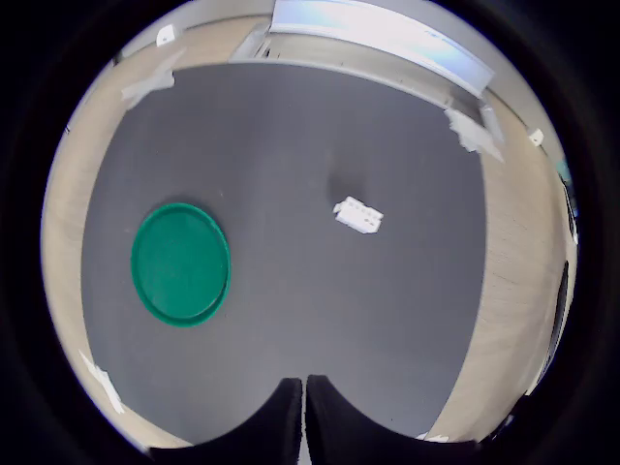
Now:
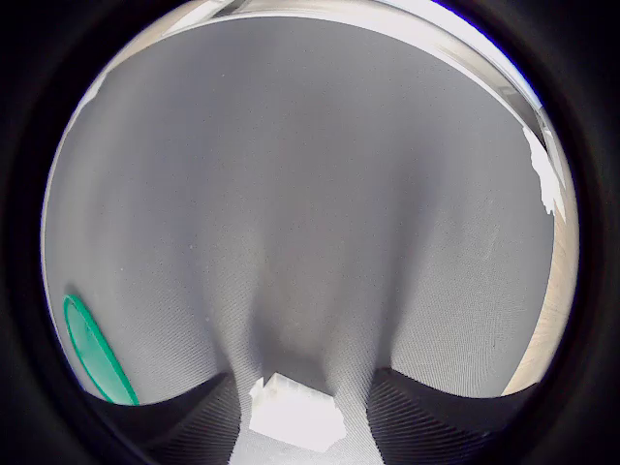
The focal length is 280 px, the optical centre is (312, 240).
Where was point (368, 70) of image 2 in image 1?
[360, 96]
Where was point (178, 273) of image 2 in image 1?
[295, 167]
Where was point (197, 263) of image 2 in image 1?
[304, 162]
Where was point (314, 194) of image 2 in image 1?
[347, 139]
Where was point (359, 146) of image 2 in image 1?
[360, 124]
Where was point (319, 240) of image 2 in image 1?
[351, 153]
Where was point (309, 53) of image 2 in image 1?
[335, 89]
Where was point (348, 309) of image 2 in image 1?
[366, 177]
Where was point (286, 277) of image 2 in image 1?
[341, 165]
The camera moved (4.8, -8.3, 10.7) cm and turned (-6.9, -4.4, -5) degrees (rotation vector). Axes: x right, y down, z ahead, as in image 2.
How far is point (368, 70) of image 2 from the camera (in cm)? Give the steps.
Match in image 1: (360, 96)
Lens distortion: too large to triangulate
Estimated depth ≈ 7.4 cm
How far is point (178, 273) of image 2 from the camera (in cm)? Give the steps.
Match in image 1: (295, 167)
Lens distortion: too large to triangulate
Estimated depth ≈ 7.2 cm
